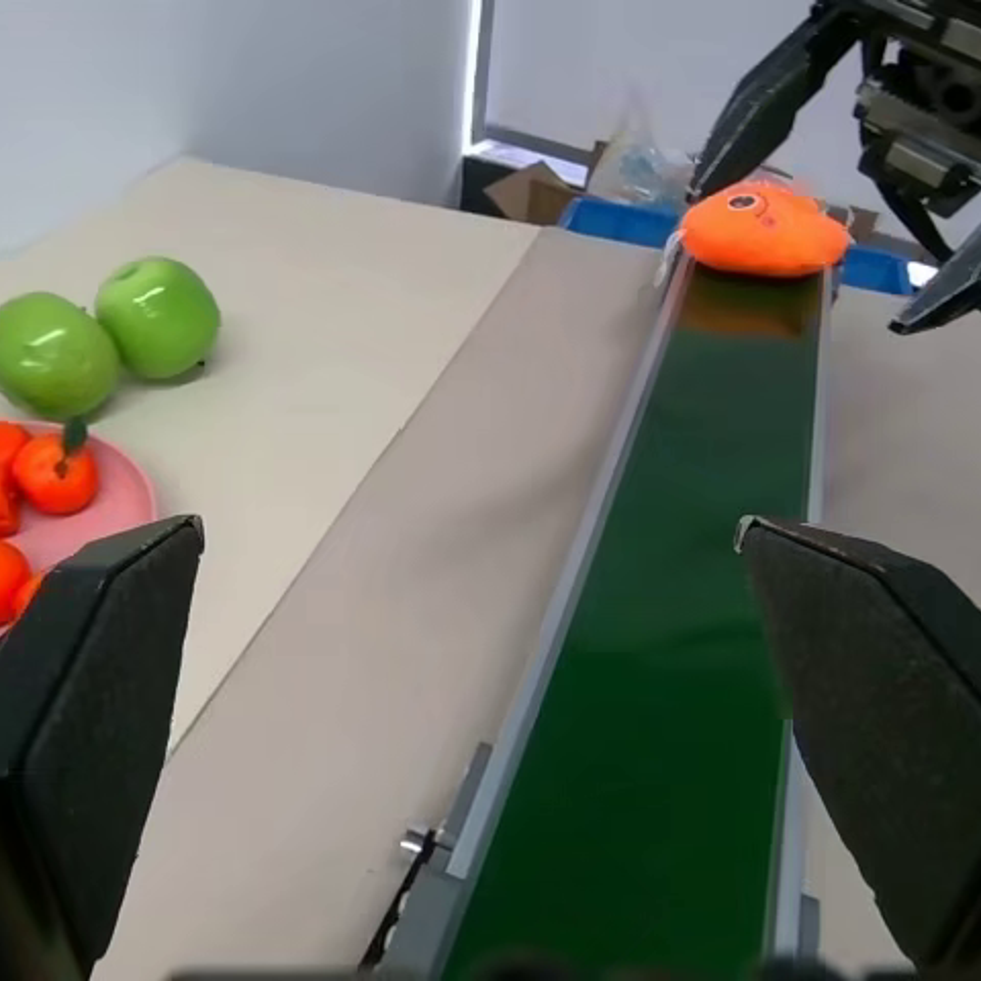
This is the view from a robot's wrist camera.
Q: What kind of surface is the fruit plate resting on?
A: A pale beige tabletop
Q: Along its longest axis, how long is the orange toy at (763,225) in cm? Roughly is fine.
A: 11cm
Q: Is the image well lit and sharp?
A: The scene is brightly lit, but the picture is a little soft, especially in the background.
Q: Give me the range from the camera to the orange toy at (763,225). [cm] Roughly is fine.
A: 50cm
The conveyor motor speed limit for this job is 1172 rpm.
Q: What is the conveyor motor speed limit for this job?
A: The conveyor motor speed limit is 1172 rpm.
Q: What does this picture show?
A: A gripper's two dark fingers frame a green conveyor belt with an orange plush toy at its far end, while green apples and a pink plate of small orange fruit sit to the left and another gripper reaches in at the upper right.
